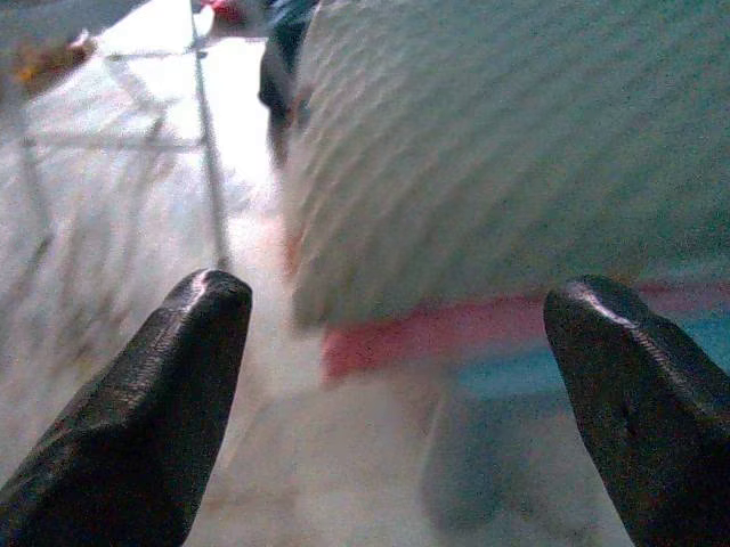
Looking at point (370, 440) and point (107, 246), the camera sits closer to point (370, 440).
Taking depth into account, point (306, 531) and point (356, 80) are 47.3cm apart.
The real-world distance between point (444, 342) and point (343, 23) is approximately 21.2cm.
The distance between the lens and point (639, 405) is 6.9cm.
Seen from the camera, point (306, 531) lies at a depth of 51.5cm.
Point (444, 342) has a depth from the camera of 22.7cm.
